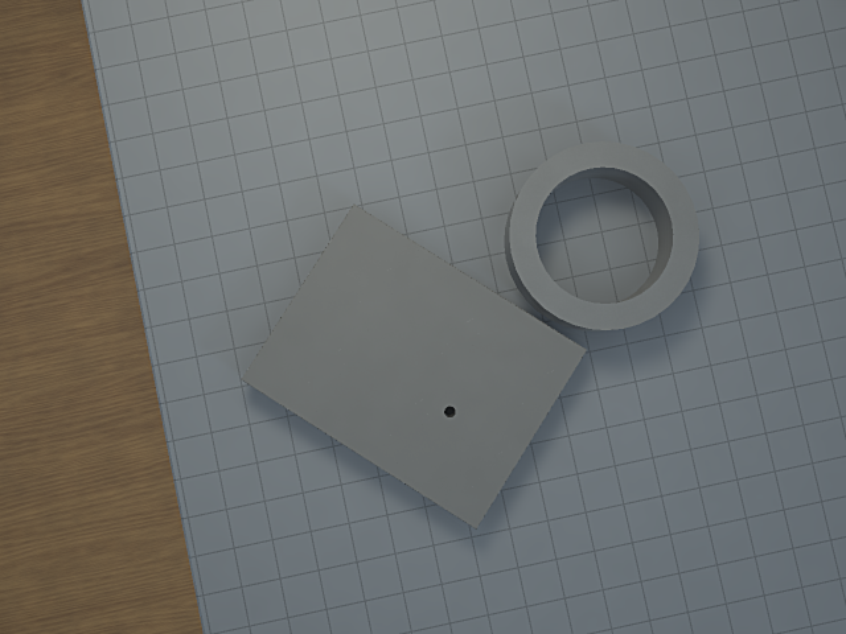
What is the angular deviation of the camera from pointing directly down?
3 deg.
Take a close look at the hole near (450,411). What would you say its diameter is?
6mm.
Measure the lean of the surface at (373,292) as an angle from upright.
90 deg.
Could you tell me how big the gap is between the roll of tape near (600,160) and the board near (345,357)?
5mm.
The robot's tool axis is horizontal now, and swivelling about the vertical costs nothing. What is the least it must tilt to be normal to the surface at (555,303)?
90 deg.
